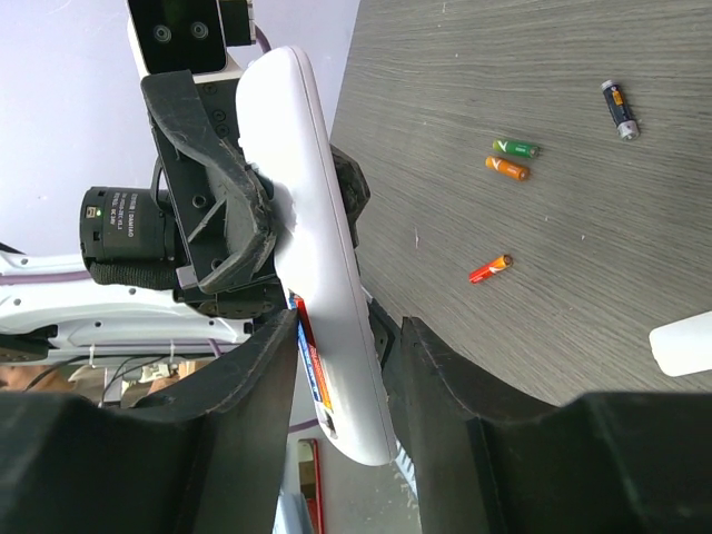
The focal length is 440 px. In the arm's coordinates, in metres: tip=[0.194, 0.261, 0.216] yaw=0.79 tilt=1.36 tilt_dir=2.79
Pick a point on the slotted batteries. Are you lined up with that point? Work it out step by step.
Slotted batteries: pixel (307, 358)
Going straight down, the gripper lands at: (675, 336)
Offset right in the picture ≈ -0.010 m
Offset up in the picture ≈ -0.014 m
Picture right, in the arm's axes = (cos(yaw), sin(yaw)) = (cos(0.79), sin(0.79)) = (0.704, 0.710)
Picture up, in the arm's axes = (-sin(yaw), cos(yaw)) = (-0.710, 0.704)
Move = offset right · picture right + offset up · picture up = -0.010 · (0.704, 0.710) + (-0.014) · (-0.710, 0.704) = (0.003, -0.017) m
Goal = tip + move = (0.194, 0.261) + (0.003, -0.017) = (0.197, 0.244) m
Distance to move = √(0.003² + (-0.017)²) = 0.017 m
Lined up (within 0.02 m)? 0.017 < 0.02, so yes
